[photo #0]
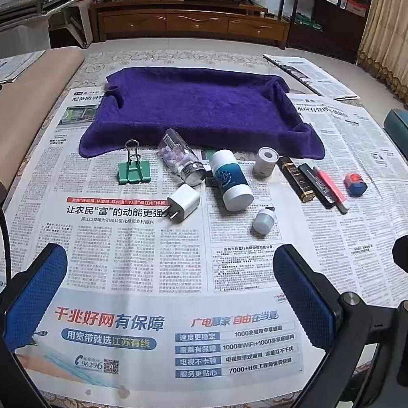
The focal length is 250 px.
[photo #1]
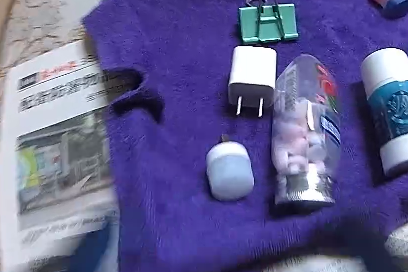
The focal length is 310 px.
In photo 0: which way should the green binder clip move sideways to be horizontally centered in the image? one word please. right
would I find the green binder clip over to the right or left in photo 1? right
